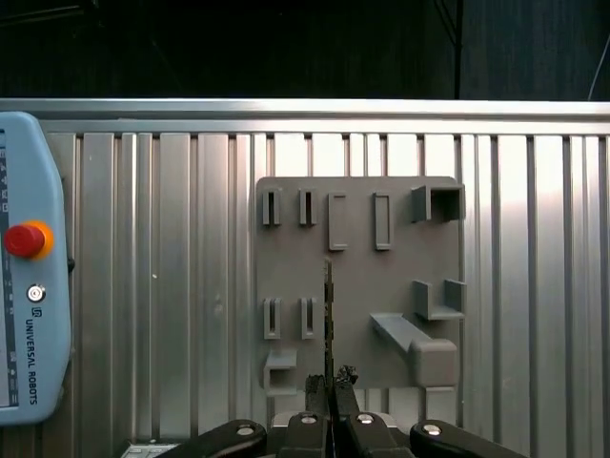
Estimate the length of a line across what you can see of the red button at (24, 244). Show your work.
Physical size ~ 2.9 cm
Endpoints: (24, 224), (24, 257)
Size in pixels = 257 - 224 = 33 px
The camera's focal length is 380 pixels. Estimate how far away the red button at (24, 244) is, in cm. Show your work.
Distance from the camera = focal length * physical size / size in pixels = 380 * 2.9 / 33 = 33.4 cm
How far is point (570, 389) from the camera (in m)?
0.394
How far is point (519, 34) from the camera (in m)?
1.245
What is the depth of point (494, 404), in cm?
39.3
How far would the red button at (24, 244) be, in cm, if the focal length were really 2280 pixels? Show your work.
Distance from the camera = focal length * physical size / size in pixels = 2280 * 2.9 / 33 = 200.4 cm
